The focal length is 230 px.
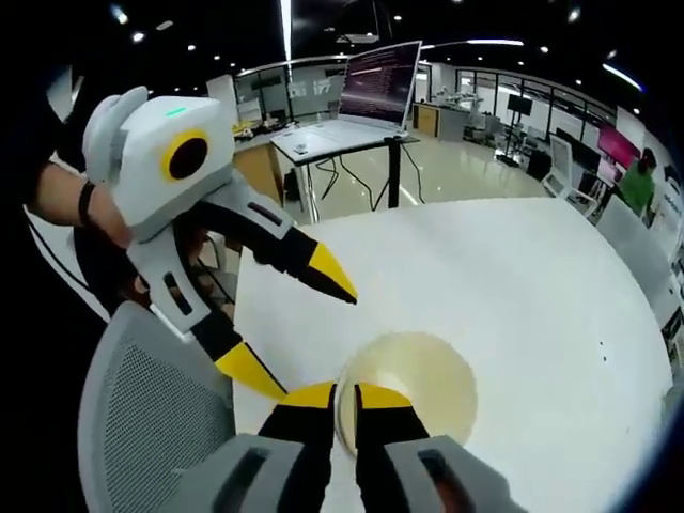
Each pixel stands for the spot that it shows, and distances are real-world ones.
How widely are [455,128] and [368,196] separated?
3.172 m

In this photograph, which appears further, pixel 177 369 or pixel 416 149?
pixel 416 149

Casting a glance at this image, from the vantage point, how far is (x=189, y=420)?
0.549 ft

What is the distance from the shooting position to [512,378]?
20.8cm

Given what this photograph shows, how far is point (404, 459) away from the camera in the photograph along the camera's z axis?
0.045 metres

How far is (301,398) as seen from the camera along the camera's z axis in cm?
8.7

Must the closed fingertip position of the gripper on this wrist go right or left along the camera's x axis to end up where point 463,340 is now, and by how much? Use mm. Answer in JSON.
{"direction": "right", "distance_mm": 147}

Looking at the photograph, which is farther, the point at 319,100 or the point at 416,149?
the point at 319,100

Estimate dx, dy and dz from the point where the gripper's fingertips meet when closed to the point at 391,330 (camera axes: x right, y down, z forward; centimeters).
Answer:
(5.1, 1.9, 15.3)

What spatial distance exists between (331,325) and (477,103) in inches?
207.53

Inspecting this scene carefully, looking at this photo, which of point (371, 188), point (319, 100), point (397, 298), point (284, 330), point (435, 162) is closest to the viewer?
point (284, 330)

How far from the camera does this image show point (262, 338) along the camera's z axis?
11.25 inches

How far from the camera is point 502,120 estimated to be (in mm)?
3022

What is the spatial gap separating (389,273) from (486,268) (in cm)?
18.1

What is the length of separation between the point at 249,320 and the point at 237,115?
601.7cm

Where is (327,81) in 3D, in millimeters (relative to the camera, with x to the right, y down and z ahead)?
(-382, -4642, 3943)

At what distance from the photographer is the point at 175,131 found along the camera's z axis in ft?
0.208

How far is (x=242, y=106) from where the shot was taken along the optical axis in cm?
393.6

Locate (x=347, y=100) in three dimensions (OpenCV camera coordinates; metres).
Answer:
(0.014, -0.534, 0.544)

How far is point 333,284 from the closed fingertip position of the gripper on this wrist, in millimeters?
58

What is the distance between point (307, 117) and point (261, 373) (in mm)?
5988

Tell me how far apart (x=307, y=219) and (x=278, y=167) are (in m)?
0.586

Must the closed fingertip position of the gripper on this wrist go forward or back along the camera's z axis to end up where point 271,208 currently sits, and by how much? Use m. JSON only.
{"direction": "forward", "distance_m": 0.019}

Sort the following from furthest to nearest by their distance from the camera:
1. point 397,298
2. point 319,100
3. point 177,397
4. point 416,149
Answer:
point 319,100 > point 416,149 > point 397,298 > point 177,397

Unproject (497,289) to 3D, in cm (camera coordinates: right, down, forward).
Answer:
(25.4, 2.5, 30.8)

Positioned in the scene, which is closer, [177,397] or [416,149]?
[177,397]

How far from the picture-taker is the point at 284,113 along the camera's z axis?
4362 millimetres
